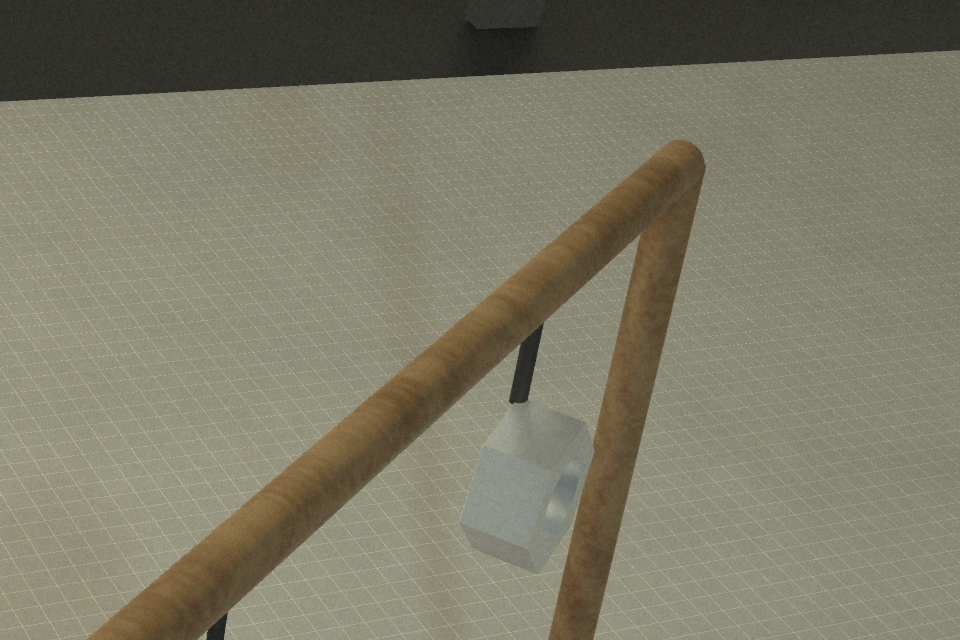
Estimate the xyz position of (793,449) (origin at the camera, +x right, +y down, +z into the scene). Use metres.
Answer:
(0.109, 0.045, 0.855)

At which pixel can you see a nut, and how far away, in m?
(527,485), 0.430 m

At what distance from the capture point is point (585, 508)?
0.525m

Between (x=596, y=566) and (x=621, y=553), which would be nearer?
(x=596, y=566)

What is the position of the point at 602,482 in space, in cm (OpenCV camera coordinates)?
(2.6, 3.4, 52.0)

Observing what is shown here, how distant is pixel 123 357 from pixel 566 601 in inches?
12.99

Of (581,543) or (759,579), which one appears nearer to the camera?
(581,543)

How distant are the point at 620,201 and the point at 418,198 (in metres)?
0.526

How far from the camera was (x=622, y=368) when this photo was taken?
508 millimetres

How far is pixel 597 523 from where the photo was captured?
1.723ft

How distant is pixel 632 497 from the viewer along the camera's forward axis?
2.653ft

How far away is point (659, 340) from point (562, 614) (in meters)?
0.071

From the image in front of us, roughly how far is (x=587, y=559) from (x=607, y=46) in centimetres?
273.9

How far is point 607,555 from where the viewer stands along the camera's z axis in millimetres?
530

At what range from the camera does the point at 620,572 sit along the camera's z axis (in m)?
0.768

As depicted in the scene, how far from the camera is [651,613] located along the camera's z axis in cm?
75.1

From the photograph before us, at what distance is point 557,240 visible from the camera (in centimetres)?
44.0

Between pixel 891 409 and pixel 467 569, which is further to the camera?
pixel 891 409
